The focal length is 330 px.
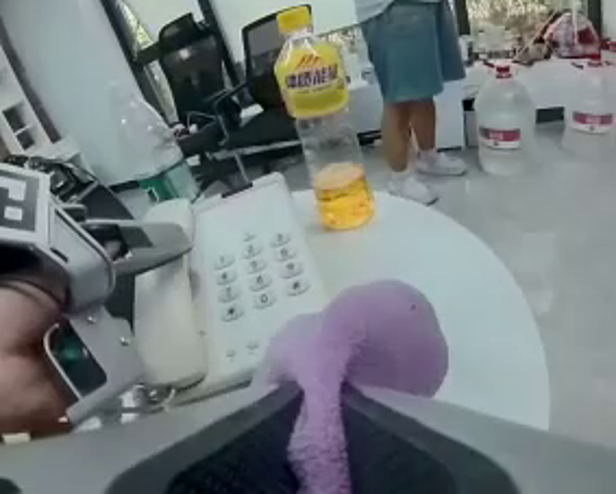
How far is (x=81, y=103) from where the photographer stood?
249.6 cm

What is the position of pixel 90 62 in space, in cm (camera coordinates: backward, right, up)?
(-222.6, -185.6, 152.6)

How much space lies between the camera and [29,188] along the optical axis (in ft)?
0.516

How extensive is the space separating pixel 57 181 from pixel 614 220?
2.931 metres

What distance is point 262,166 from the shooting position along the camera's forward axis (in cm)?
229.9

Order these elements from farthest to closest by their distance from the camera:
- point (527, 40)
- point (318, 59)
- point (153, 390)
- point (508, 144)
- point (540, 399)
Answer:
1. point (527, 40)
2. point (508, 144)
3. point (318, 59)
4. point (153, 390)
5. point (540, 399)

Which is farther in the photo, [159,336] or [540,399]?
[159,336]

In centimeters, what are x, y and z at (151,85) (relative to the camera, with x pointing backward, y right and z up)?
(-259.1, -142.6, 143.1)

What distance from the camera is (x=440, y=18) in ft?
3.348

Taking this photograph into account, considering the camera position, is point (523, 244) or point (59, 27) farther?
point (59, 27)

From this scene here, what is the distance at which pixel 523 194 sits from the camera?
1278mm

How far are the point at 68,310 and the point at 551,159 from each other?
1902mm

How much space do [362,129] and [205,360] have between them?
2088mm

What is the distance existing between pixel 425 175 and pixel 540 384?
1570mm

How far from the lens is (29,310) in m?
0.140

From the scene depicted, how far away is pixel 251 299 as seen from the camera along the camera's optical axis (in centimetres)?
27.2

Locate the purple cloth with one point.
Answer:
[321, 431]

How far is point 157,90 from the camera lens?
2621 mm
